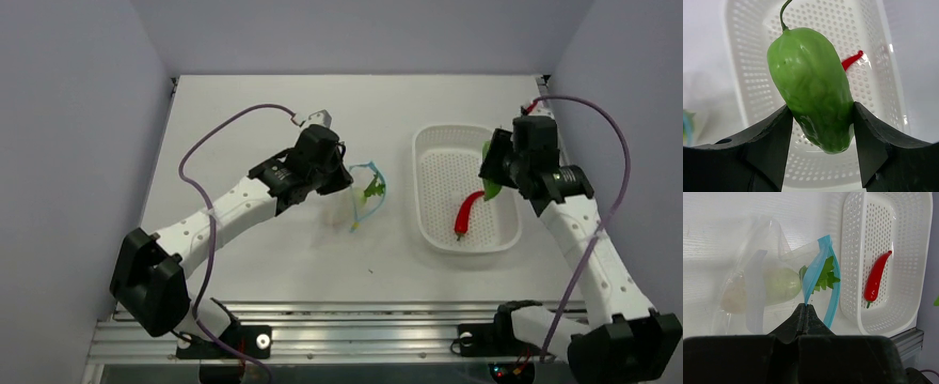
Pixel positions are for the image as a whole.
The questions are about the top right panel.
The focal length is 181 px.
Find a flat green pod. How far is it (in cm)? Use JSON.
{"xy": [813, 87], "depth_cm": 10.9}
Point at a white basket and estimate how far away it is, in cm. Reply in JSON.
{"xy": [743, 64], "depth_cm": 29.1}
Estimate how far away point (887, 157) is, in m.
0.063
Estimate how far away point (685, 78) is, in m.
0.383
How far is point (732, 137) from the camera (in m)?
0.081
